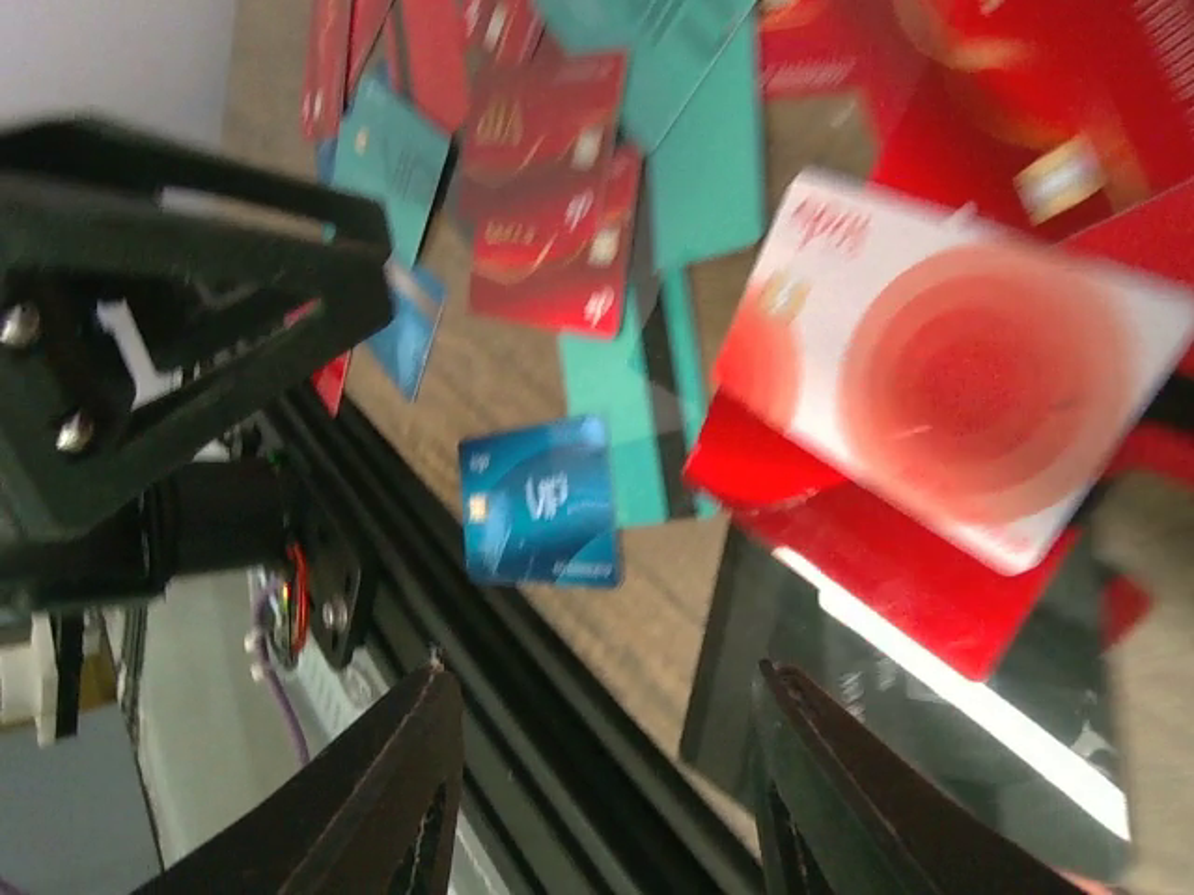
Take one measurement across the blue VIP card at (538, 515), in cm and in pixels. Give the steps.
True span ~ 5.2 cm
Edge pixels: (530, 428), (545, 582)
Span in the image = sqrt((545 - 530)**2 + (582 - 428)**2) = 155 px
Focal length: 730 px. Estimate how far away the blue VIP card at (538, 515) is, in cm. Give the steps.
Depth = focal length * true span / span in the image = 730 * 5.2 / 155 = 24.5 cm
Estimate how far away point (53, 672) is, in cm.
111.3
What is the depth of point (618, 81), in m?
0.210
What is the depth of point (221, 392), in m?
0.142
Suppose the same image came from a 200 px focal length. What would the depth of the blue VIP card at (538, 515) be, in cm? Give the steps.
Depth = focal length * true span / span in the image = 200 * 5.2 / 155 = 6.7 cm
